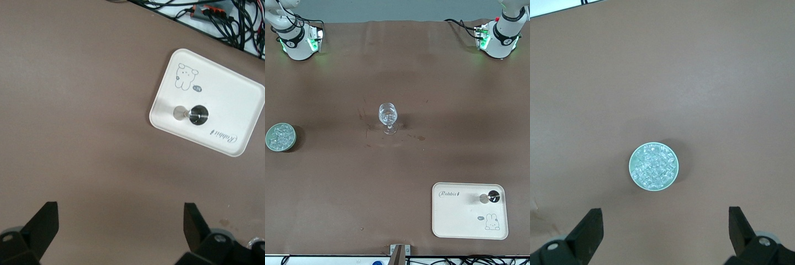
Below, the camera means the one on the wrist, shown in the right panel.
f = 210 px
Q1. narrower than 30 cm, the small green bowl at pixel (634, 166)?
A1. Yep.

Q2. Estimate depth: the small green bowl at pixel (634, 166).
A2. 58.5 cm, roughly.

